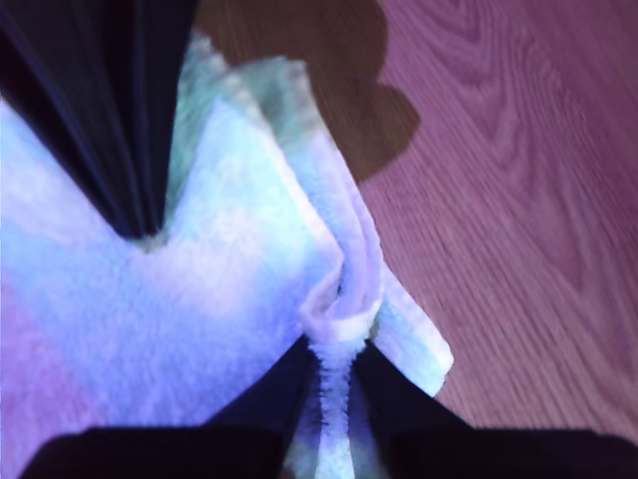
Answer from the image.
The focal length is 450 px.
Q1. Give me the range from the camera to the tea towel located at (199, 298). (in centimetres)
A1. The photo places the tea towel located at (199, 298) at a depth of 13.1 cm.

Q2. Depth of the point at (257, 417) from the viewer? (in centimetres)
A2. The photo places the point at (257, 417) at a depth of 8.1 cm.

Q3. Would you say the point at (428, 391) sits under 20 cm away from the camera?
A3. Yep.

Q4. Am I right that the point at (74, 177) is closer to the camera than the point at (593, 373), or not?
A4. Yep.

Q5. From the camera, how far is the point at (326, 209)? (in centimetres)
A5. Along the camera's viewing axis, the point at (326, 209) is 15.5 cm out.

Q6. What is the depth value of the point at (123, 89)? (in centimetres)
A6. Looking through the camera, the point at (123, 89) is about 9.7 cm away.

